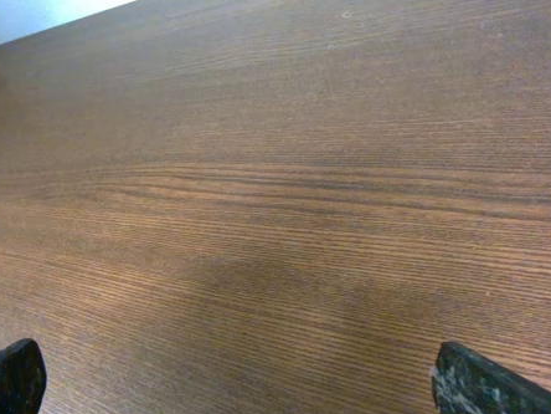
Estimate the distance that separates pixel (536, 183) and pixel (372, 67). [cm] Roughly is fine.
Estimated: 15 centimetres.

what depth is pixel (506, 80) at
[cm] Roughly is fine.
Somewhere near 26 centimetres.

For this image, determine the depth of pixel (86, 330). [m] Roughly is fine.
About 0.24 metres.

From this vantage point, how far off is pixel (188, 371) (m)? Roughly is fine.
Looks like 0.20 metres.

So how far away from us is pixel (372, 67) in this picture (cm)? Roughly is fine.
Roughly 31 centimetres.

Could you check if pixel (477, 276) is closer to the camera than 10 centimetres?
no

